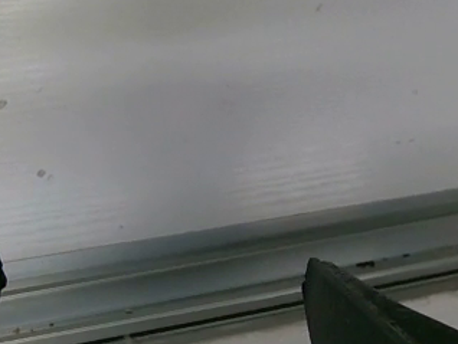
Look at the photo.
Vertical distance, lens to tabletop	0.281 m.
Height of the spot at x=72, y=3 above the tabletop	0.000 m.
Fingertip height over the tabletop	0.146 m.
